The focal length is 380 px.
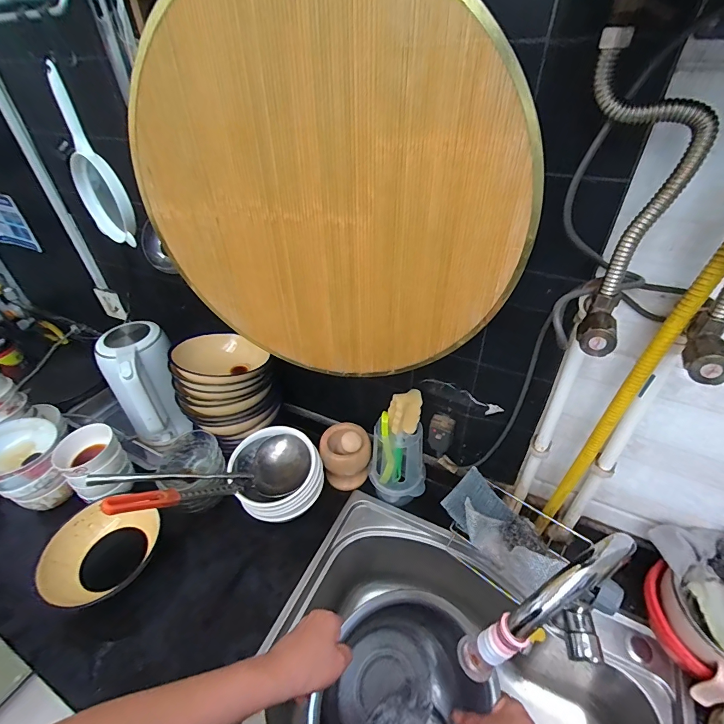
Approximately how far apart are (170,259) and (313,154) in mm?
275

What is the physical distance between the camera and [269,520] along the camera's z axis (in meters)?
0.70

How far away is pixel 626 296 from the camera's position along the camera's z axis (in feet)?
1.46

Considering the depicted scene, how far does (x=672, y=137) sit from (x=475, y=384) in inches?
15.17

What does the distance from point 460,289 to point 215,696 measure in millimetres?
465

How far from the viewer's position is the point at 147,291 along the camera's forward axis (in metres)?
0.87

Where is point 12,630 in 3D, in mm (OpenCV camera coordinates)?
(-565, 434, 620)

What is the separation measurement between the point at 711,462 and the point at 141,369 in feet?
3.16

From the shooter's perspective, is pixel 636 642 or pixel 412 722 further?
pixel 636 642

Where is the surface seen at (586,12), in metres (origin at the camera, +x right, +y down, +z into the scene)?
(0.204, -0.317, 0.348)

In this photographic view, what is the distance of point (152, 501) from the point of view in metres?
0.57

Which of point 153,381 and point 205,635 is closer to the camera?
point 205,635

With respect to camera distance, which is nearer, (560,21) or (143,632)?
(560,21)

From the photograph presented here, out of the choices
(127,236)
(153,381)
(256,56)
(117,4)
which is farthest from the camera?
(153,381)

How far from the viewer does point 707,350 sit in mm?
332

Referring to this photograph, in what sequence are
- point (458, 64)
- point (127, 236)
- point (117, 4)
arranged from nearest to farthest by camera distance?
1. point (458, 64)
2. point (117, 4)
3. point (127, 236)

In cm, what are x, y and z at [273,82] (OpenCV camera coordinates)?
(-8.4, -26.7, 36.6)

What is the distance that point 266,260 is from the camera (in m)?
0.49

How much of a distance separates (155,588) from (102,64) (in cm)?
82.2

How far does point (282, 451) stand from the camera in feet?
2.44

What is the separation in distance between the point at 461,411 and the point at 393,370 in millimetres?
194

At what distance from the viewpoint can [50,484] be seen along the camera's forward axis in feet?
2.42

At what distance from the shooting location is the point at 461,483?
1.980ft
